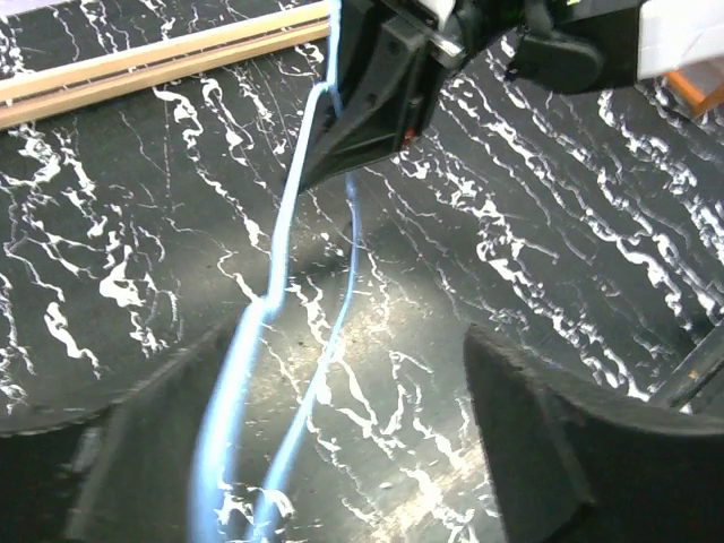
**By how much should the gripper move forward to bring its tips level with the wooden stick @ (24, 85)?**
297 millimetres

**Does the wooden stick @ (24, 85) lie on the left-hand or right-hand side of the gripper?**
left

